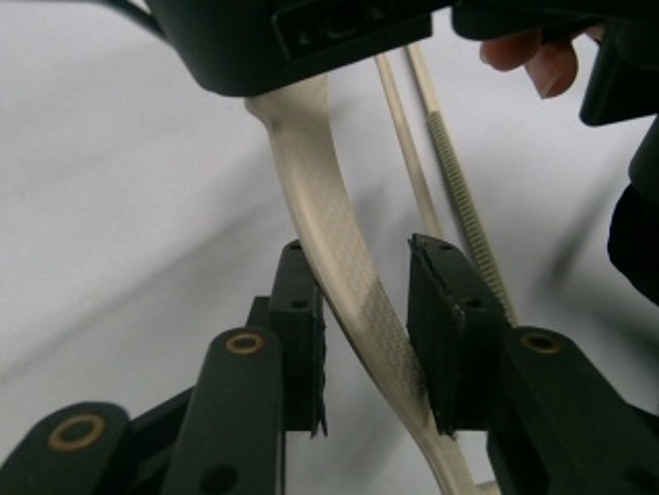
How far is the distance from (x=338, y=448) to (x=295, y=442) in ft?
0.04

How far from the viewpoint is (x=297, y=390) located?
2.86 inches

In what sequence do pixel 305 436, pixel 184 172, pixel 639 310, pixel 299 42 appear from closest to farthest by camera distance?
1. pixel 299 42
2. pixel 305 436
3. pixel 184 172
4. pixel 639 310

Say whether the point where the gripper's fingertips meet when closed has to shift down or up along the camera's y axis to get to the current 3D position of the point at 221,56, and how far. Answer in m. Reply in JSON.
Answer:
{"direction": "up", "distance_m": 0.036}

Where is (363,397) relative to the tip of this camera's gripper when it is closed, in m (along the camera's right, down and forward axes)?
(0.002, 0.035, 0.014)

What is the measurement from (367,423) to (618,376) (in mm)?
117

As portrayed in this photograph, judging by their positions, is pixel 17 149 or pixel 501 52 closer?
pixel 501 52

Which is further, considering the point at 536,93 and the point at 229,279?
the point at 536,93

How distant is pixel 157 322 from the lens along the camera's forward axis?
114 mm

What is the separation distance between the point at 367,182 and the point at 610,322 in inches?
4.80

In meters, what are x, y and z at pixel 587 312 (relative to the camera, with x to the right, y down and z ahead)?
(0.109, 0.027, 0.190)

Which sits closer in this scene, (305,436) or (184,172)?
(305,436)

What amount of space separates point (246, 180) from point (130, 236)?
0.137 ft

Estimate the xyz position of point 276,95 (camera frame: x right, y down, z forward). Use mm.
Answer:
(-9, -26, 78)

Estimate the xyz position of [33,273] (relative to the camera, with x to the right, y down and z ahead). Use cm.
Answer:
(-7.3, 0.6, 10.8)

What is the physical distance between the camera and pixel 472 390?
0.07m

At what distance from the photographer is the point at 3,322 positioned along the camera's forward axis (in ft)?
0.33

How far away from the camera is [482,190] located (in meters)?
0.20

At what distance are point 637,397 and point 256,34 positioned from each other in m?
0.20

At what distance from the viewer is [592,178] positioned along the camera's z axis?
0.812ft

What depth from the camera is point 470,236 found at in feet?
0.59

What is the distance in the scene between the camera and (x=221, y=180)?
143 millimetres

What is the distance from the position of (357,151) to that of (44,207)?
10.9 cm

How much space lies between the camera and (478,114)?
0.757ft

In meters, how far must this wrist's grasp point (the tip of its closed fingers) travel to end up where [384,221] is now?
0.06

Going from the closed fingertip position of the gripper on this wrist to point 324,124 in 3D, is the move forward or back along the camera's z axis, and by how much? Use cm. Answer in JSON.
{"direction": "back", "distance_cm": 3.2}

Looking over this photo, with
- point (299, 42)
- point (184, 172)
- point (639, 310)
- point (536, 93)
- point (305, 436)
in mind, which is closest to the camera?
point (299, 42)
